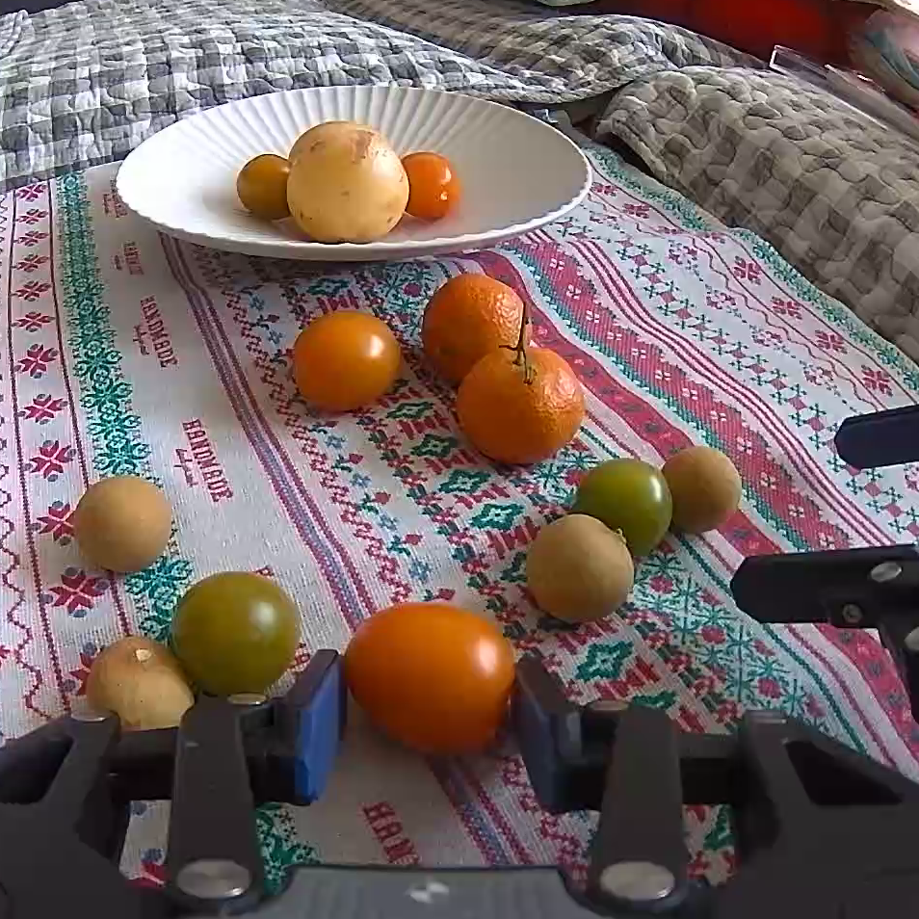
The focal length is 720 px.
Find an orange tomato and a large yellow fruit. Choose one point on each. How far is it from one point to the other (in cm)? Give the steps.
Orange tomato: pixel (429, 674), depth ≈ 13.8 cm
Large yellow fruit: pixel (346, 182), depth ≈ 26.6 cm
Offset across the image ≈ 16.6 cm
Depth offset = 26.6 - 13.8 = 12.8 cm
Straight-line distance = sqrt(offset across the image^2 + depth offset^2) = sqrt(16.6^2 + 12.8^2) = 21.0 cm
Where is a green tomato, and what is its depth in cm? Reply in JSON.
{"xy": [235, 633], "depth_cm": 15.3}
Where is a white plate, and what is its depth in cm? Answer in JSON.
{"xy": [526, 166], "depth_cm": 31.8}
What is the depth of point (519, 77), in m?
0.436
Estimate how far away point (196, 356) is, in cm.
24.7
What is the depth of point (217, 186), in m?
0.308
